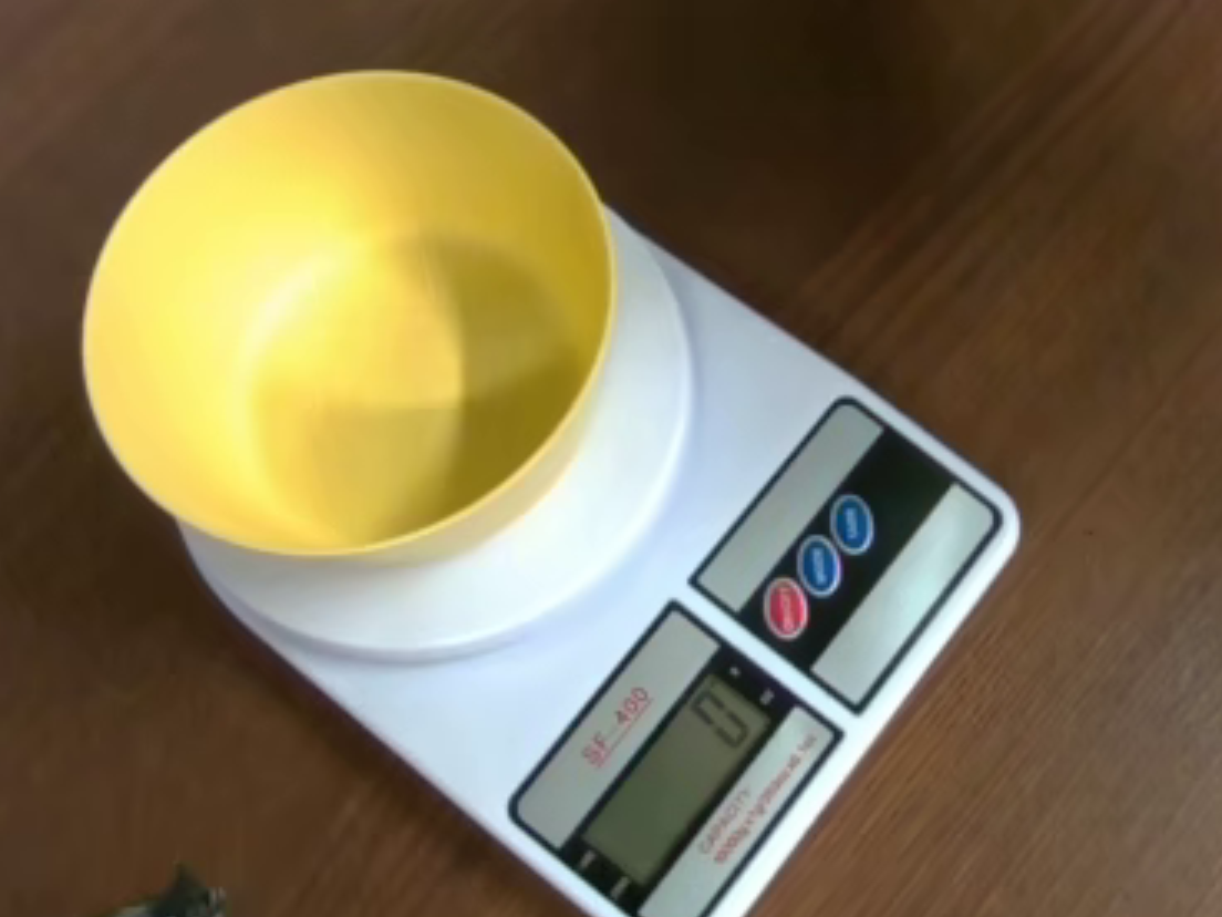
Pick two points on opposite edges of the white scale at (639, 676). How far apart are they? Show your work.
Real size: about 15.1 cm
Opposite edges: (423, 776), (775, 330)
Apparent size = sqrt((775 - 423)^2 + (776 - 330)^2) = 568 px
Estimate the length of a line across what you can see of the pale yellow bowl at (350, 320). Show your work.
Real size: about 11.4 cm
Opposite edges: (348, 74), (348, 553)
Apparent size = 553 - 74 = 479 px
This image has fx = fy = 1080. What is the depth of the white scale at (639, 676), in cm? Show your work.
Distance = focal length * real size / apparent size = 1080 * 15.1 / 568 = 28.7 cm
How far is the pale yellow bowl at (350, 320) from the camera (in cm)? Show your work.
Distance = focal length * real size / apparent size = 1080 * 11.4 / 479 = 25.7 cm
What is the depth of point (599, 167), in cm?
34.6
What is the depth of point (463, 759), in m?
0.269
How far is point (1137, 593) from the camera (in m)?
0.299
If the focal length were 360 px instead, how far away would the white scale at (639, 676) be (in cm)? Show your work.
Distance = focal length * real size / apparent size = 360 * 15.1 / 568 = 9.6 cm
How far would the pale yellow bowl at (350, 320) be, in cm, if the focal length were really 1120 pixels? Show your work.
Distance = focal length * real size / apparent size = 1120 * 11.4 / 479 = 26.7 cm
